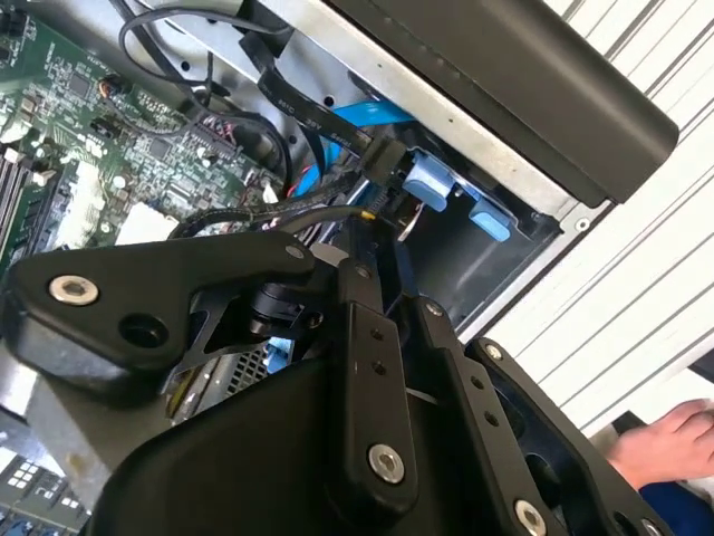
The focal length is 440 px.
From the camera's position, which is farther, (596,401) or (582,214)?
(596,401)

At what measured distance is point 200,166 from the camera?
304 mm

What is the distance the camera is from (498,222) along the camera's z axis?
0.16 m

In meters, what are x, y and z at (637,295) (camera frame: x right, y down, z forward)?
(0.235, 0.024, 0.364)

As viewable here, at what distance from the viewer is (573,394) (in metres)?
0.42

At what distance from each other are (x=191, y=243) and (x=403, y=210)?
0.295 ft

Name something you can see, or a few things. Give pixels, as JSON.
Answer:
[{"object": "blue flat wire", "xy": [368, 112]}, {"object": "black disk wire plug", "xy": [385, 166]}]

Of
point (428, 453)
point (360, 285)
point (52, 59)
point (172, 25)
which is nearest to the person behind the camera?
point (428, 453)

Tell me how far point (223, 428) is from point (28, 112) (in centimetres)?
32.6

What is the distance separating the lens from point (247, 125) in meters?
0.28

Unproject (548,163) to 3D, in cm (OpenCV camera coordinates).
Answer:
(6.4, -3.4, 14.6)

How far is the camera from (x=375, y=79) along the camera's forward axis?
0.446 ft

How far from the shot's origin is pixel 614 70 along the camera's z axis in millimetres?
140

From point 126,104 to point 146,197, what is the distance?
0.208ft

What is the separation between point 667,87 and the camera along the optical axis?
0.29m

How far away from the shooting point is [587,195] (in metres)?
0.15

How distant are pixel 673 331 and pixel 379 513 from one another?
1.377 ft

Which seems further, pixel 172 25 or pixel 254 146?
pixel 254 146
